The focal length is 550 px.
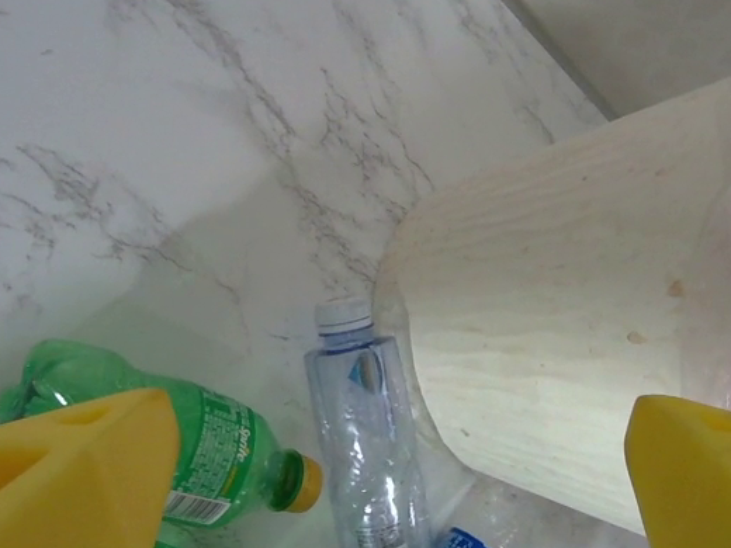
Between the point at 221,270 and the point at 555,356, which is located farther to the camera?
the point at 221,270

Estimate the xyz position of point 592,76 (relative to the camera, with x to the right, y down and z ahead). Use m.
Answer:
(0.245, -0.213, 0.569)

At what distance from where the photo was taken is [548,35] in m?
0.53

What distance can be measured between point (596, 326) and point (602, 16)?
408 millimetres

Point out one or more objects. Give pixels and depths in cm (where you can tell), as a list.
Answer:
- clear bottle (366,462)
- green bottle (208,455): 25.1 cm

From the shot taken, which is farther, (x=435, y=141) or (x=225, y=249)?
(x=435, y=141)

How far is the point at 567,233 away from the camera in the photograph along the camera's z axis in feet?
0.80

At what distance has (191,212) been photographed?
0.31 metres

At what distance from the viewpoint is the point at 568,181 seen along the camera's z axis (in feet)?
0.85

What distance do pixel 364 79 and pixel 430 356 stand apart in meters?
0.20

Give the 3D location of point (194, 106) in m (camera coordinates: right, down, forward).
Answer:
(-0.098, -0.097, 0.318)

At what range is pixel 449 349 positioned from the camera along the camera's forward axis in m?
0.30

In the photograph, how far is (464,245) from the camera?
307mm

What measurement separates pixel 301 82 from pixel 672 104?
0.728ft

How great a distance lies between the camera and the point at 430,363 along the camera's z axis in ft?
1.05

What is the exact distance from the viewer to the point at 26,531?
64 mm

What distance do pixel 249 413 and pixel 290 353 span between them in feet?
0.22

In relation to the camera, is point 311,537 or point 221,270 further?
point 311,537
